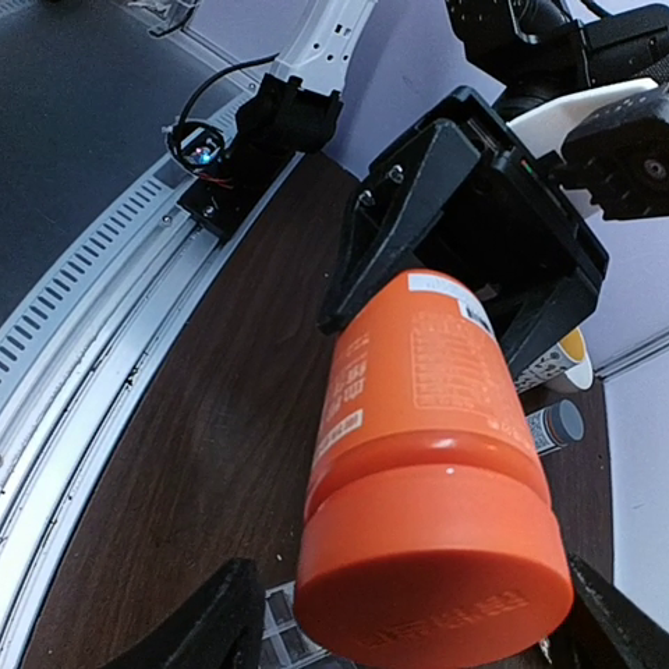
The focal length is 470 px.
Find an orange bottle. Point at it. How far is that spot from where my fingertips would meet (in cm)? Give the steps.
Where the fingertips would meet: pixel (404, 583), depth ≈ 9.2 cm
Orange bottle: pixel (432, 567), depth ≈ 6.3 cm
Ahead = object depth - fingertip depth = 6.3 - 9.2 = -2.9 cm
Right of the fingertips ≈ 0.4 cm
Down from the fingertips ≈ -2.0 cm
Straight-line distance = sqrt(ahead^2 + right^2 + down^2) = sqrt((-2.9)^2 + 0.4^2 + (-2.0)^2) = 3.5 cm
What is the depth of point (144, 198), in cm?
41.3
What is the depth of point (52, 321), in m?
0.307
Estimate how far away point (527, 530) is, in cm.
6.7
